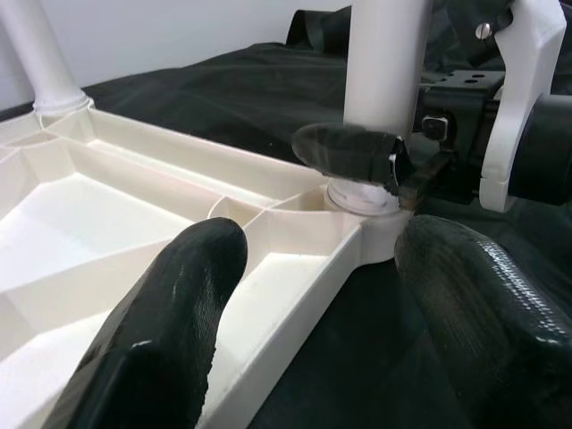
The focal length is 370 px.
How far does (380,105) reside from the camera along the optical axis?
185 millimetres

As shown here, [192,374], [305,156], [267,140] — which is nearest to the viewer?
[192,374]

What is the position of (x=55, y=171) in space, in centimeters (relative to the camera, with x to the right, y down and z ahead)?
(-21.4, -3.8, 32.7)

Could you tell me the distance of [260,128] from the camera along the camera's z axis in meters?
0.41

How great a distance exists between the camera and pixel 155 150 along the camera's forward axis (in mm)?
352

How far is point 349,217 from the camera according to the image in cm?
21.6

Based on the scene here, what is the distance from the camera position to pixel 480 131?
160 millimetres

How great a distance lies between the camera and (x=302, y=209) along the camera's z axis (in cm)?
23.9

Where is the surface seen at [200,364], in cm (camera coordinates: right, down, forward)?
(-1.7, 2.9, 7.0)

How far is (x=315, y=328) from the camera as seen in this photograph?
197 mm

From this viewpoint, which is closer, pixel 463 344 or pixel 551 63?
pixel 463 344

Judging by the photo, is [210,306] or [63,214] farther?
[63,214]

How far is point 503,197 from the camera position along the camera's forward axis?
0.16 metres

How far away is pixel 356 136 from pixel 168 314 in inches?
5.60

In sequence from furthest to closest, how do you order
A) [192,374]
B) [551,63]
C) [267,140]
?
1. [267,140]
2. [551,63]
3. [192,374]

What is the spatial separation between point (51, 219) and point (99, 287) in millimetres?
115

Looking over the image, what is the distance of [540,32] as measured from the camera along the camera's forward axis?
0.427ft

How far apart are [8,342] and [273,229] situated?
0.15m

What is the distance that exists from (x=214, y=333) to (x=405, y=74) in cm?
15.5

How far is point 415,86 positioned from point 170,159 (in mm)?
237

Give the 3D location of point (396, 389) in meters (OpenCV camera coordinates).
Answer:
(0.048, 0.081, 0.166)

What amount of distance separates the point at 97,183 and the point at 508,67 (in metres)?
0.31

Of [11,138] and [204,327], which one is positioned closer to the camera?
[204,327]
